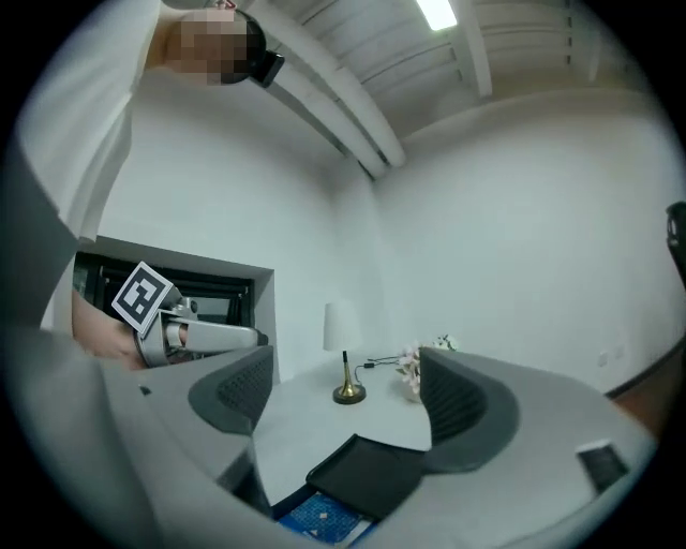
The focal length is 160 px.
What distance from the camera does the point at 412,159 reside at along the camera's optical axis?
1.22m

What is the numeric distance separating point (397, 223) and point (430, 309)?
726mm

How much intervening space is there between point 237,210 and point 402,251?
1150 mm

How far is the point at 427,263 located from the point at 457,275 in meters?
0.23

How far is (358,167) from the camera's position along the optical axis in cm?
135.9

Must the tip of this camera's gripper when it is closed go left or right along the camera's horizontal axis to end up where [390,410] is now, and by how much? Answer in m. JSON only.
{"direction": "right", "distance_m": 0.152}

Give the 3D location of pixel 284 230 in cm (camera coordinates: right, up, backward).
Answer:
(-38.2, 26.5, -97.4)

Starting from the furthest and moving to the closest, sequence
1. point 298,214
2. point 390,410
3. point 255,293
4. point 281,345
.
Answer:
point 298,214 → point 255,293 → point 281,345 → point 390,410

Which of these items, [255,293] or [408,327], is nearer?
[255,293]

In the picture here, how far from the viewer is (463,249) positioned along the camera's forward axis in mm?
943

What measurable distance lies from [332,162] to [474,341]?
6.465ft

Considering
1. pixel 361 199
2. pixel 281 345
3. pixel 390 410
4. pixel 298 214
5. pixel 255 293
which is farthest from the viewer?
pixel 361 199

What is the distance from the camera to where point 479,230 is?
87.8 centimetres

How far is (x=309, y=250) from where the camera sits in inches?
43.72

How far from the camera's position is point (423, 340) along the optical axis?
40.81 inches

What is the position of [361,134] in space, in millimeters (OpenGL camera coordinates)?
(137, 1095, -1056)

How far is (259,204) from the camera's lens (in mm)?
861

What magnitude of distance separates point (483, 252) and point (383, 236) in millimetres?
744

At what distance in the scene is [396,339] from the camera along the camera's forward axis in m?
1.01

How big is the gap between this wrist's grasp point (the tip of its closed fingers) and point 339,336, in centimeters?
45.5

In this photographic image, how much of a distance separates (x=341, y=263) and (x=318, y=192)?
2.260ft

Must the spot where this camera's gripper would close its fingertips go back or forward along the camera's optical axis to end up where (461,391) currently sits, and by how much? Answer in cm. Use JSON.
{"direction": "back", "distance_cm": 6.3}

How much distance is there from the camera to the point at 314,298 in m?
1.04

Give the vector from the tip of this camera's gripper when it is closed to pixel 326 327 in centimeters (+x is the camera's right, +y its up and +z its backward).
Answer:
(-5.9, -15.0, -45.9)

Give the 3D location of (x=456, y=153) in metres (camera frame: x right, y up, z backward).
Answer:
(0.902, 0.953, -0.974)

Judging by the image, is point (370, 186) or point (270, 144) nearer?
point (270, 144)

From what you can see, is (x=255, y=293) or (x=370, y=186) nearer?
(x=255, y=293)
